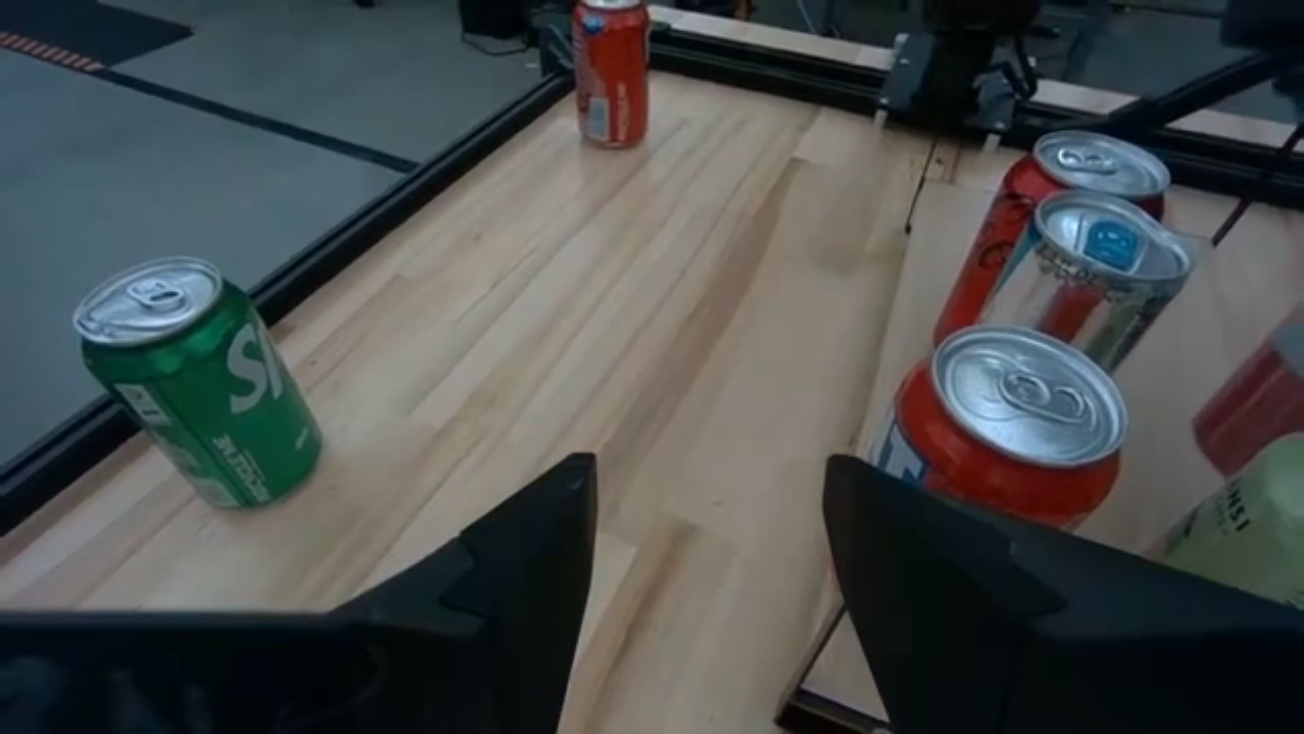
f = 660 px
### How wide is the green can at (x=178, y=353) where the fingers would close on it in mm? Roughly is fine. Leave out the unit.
67

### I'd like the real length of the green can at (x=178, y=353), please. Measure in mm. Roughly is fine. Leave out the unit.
128

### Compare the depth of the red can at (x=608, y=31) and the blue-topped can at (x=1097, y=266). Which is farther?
red can

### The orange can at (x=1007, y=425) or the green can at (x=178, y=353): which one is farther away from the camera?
green can

